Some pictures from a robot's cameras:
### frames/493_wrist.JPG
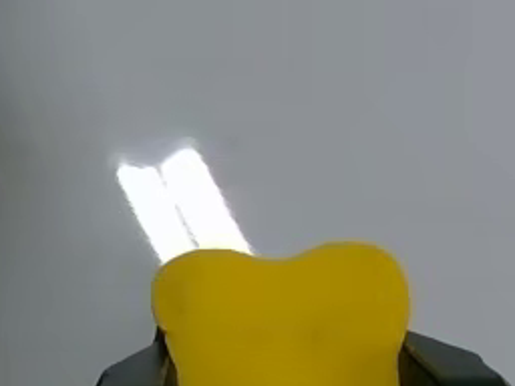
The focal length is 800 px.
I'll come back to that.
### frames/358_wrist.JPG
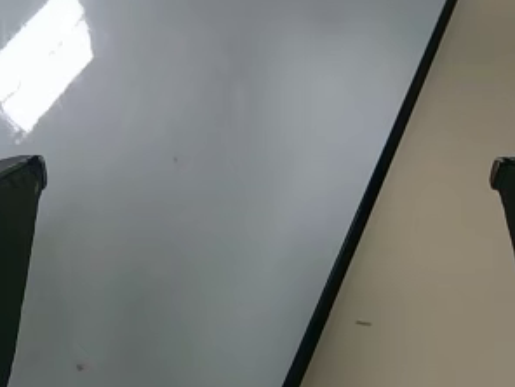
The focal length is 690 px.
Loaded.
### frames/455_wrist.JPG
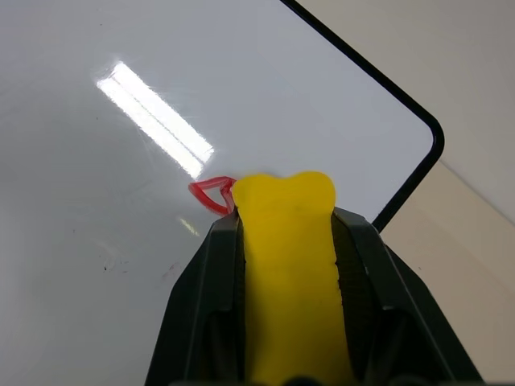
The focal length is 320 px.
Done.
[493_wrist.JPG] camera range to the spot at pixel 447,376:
8.1 cm
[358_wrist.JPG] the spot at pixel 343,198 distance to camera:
21.1 cm
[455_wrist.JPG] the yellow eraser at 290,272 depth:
8.5 cm
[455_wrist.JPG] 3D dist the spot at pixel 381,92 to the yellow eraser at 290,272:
9.3 cm
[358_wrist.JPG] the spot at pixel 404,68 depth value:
23.9 cm
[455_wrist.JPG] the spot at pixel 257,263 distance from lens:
8.6 cm
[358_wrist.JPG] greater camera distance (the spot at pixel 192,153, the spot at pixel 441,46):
the spot at pixel 441,46
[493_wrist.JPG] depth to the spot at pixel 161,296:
9.6 cm
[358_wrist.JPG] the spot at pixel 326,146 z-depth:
21.5 cm
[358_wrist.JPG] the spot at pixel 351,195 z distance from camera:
21.3 cm
